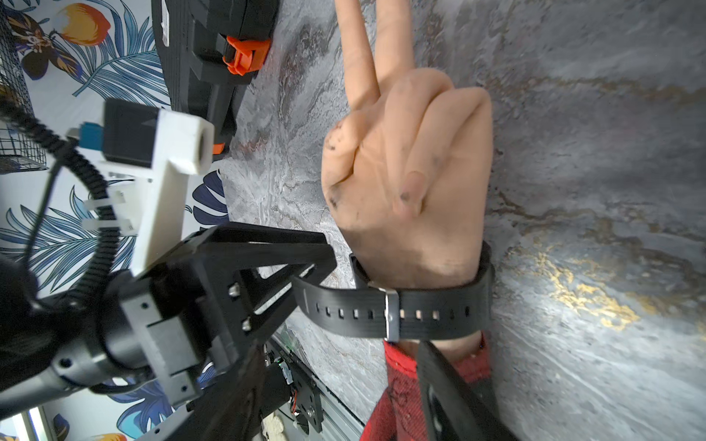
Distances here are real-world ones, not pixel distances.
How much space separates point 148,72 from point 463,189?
73.7 centimetres

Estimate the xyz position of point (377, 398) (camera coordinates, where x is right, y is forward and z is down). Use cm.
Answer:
(3.6, 25.1, 17.3)

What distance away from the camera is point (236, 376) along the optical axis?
0.07 metres

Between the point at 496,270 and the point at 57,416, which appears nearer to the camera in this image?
the point at 496,270

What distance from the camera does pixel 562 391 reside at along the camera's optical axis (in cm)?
12.2

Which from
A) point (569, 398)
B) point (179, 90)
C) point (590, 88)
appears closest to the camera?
point (590, 88)

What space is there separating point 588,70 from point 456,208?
0.232 feet

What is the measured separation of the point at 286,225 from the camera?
13.45 inches

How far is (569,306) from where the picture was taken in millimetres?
114

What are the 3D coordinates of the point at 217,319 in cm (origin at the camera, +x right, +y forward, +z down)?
(-6.4, 12.7, 5.0)

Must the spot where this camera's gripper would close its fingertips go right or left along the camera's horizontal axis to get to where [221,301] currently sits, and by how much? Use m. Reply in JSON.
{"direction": "left", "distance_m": 0.063}

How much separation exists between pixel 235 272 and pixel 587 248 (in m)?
0.17

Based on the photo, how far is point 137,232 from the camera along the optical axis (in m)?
0.14

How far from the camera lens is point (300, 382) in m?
0.39

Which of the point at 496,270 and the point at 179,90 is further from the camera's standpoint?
the point at 179,90

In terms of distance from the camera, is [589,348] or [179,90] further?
[179,90]

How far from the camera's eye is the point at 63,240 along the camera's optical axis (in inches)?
19.21

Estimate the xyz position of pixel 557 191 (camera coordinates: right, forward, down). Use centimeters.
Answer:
(9.7, 11.0, -1.0)

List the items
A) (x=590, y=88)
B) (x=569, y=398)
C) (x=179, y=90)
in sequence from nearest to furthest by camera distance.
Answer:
(x=590, y=88) → (x=569, y=398) → (x=179, y=90)

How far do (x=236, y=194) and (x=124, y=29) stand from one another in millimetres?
432

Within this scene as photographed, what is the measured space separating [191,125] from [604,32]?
0.602 ft

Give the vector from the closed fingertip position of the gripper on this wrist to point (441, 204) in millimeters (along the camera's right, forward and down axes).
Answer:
(42, 10, -55)

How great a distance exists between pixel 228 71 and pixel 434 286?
1.055 feet

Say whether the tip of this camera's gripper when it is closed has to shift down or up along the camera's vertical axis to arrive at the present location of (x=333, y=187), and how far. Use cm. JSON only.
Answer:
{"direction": "up", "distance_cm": 6.5}

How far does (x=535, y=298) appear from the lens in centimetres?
12.4

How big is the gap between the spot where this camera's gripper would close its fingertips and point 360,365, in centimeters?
19.5

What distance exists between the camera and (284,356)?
1.462 feet
